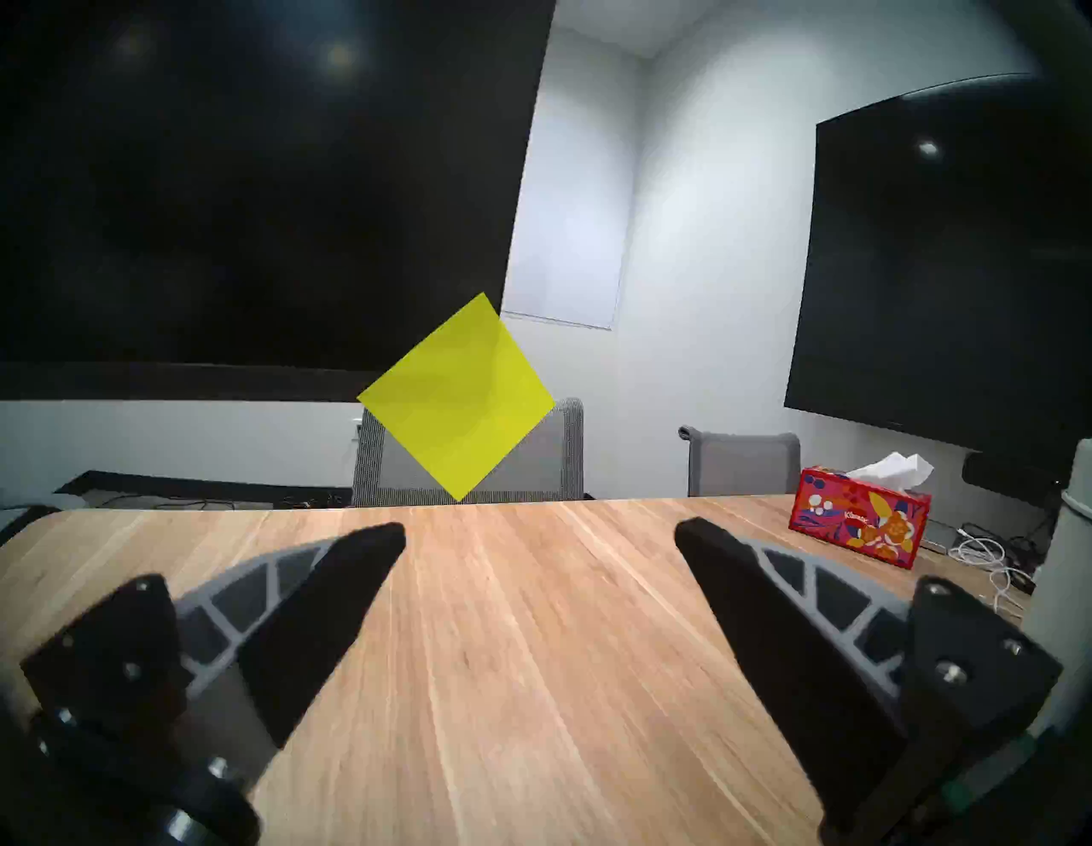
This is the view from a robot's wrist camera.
Pulling the curved black monitor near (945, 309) toward the side edge of the photo it's closest to: left or right?
Right
Is the x-value of the yellow-green sticky note larger than that of the curved black monitor in the image?
No
